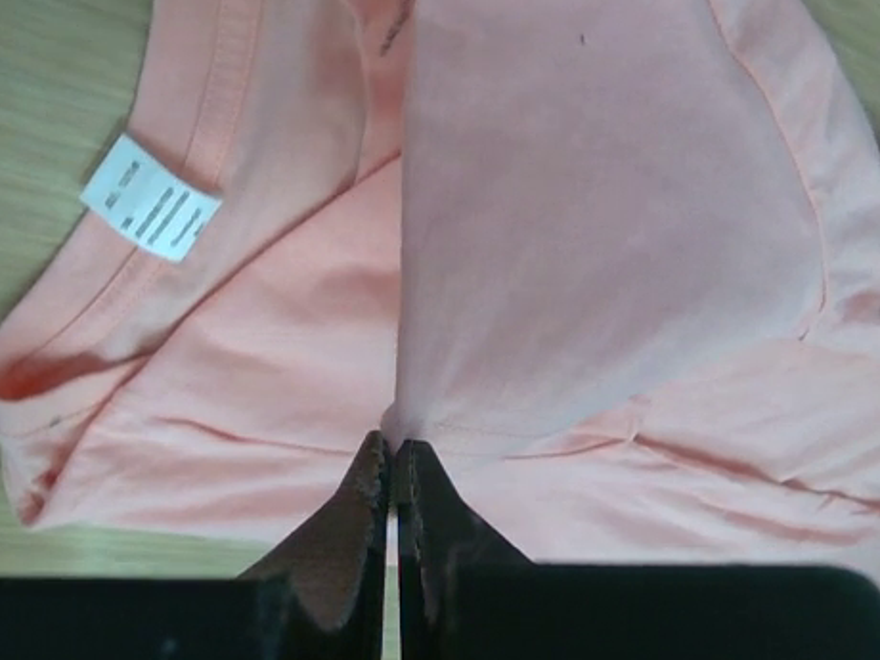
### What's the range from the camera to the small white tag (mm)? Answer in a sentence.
The image puts the small white tag at a depth of 214 millimeters.

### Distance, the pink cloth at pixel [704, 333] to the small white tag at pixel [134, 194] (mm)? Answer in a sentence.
The direct distance between the pink cloth at pixel [704, 333] and the small white tag at pixel [134, 194] works out to 214 millimeters.

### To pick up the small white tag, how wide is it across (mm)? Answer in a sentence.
The real width of the small white tag is roughly 32 millimeters.

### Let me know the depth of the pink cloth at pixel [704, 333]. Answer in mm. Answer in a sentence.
The estimated depth of the pink cloth at pixel [704, 333] from the camera is 295 millimeters.

